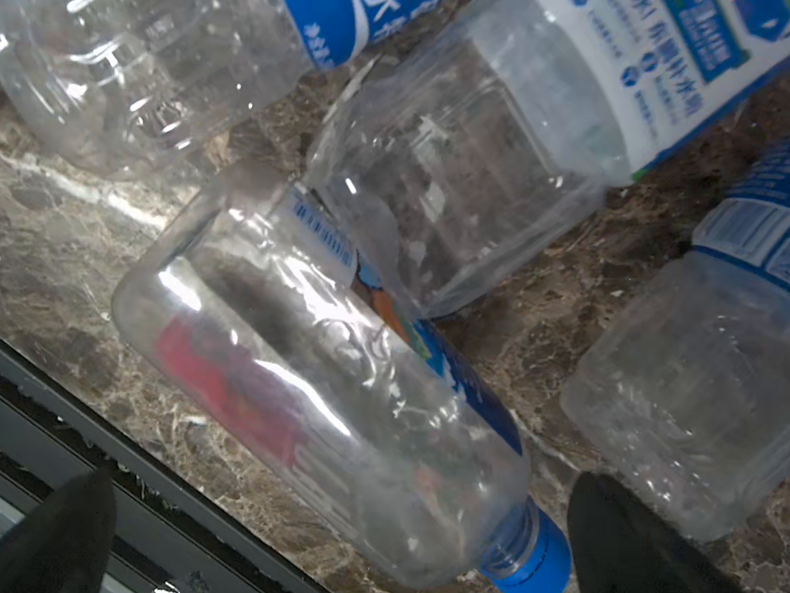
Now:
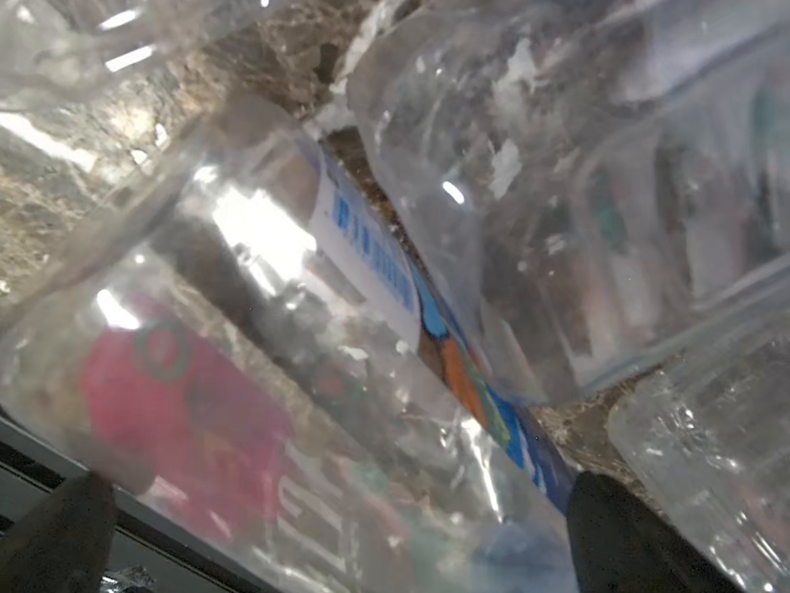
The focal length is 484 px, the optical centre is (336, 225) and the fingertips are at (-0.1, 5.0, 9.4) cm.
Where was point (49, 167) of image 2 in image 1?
[138, 230]
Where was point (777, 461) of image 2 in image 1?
[662, 379]
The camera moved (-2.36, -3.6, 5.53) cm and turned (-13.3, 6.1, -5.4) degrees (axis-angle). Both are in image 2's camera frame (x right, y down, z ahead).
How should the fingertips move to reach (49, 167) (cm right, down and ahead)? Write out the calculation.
Same point in image 1: (138, 230)
Lens distortion: small
Without the rotation = (138, 230) rotated by (13.3, -6.1, 5.4) degrees = (73, 90)
Shift in y = 90 - 167 = -77 px
Pixels from centre = 90 - 225 = -135 px
Depth = (focal length * move down - pixels from centre * move ahead) / shift = (484 * (-3.6) - (-135) * 5.53) / (-77) = (-1742.4 - (-746.55)) / (-77) = -995.85 / (-77) = 12.9 cm
Right of the camera = (x - centre x) * depth / focal length = (49 - 336) * 12.9 / 484 = -7.6 cm
Down from the camera = (y - centre y) * depth / focal length = (167 - 225) * 12.9 / 484 = -1.5 cm
From the fingertips = (right, down, depth) - fingertips = (-7.6, -1.5, 12.9) - (-0.1, 5.0, 9.4) = (-7.5, -6.5, 3.5) cm
If I closed now, would that point be between the fingertips? no
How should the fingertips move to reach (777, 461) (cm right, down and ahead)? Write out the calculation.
Same point in image 1: (662, 379)
Lens distortion: small
Without the rotation = (662, 379) rotated by (13.3, -6.1, 5.4) degrees = (570, 281)
Shift in x = 570 - 777 = -207 px
Pixels from centre = 570 - 336 = 234 px
Depth = (focal length * move right - pixels from centre * move ahead) / shift = (484 * (-2.36) - 234 * 5.53) / (-207) = (-1142.24 - 1294.02) / (-207) = -2436.26 / (-207) = 11.8 cm
Right of the camera ~ 10.8 cm
Down from the camera ~ 5.3 cm
From the fingertips = (right, down, depth) - fingertips = (10.8, 5.3, 11.8) - (-0.1, 5.0, 9.4) = (10.9, 0.3, 2.4) cm
If I closed now, would that point be between the fingertips? no
